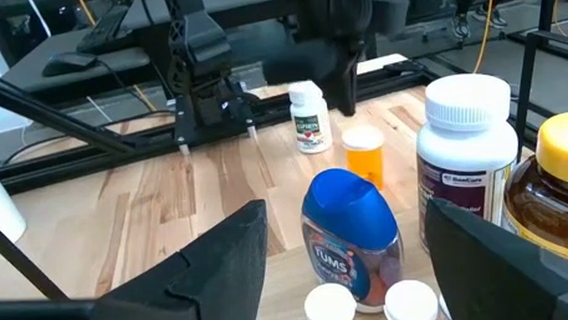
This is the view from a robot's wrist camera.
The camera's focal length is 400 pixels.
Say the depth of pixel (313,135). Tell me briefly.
53.3 centimeters.
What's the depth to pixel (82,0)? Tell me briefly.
316.7 centimeters, roughly.
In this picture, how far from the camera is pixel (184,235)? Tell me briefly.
That's 44.8 centimeters.
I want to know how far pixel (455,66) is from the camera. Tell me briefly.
Close to 280.4 centimeters.
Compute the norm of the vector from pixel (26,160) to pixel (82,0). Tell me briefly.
Straight line: 302.3 centimeters.
